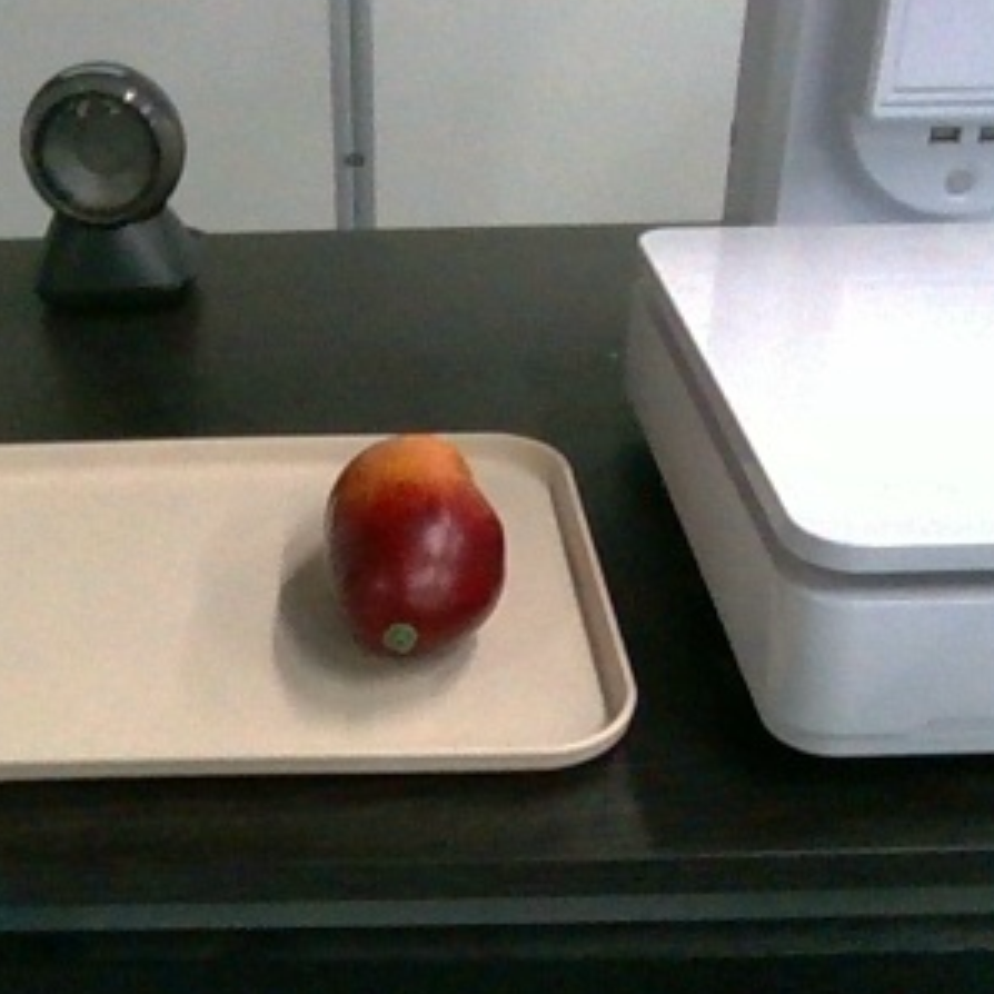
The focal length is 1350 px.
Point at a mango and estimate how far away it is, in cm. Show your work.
Location: (418, 545)
Endpoints: (330, 568), (501, 521)
Size in pixels = √((501 - 330)² + (568 - 521)²) = 177 px
True size ≈ 6.2 cm
Distance = focal length × true size / size in pixels = 1350 × 6.2 / 177 = 47.3 cm
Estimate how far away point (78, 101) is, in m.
0.746
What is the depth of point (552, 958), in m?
0.410
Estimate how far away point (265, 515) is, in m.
0.570
